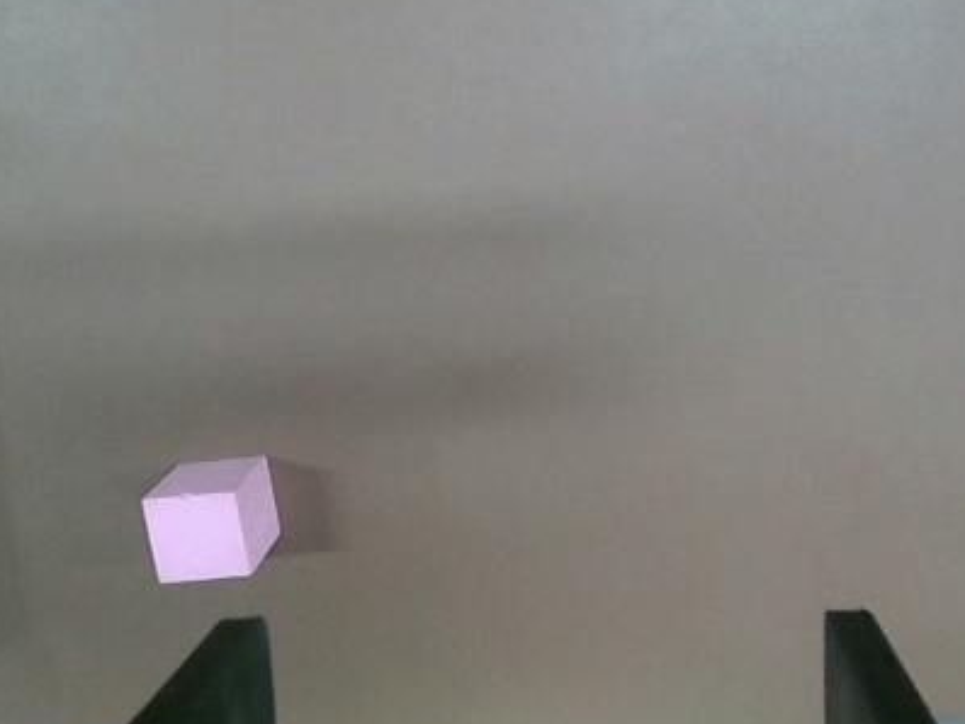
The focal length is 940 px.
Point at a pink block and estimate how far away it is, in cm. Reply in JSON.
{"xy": [210, 516], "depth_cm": 59.0}
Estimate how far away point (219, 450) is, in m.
0.653
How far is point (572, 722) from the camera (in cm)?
69.3
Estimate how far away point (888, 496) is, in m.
0.653
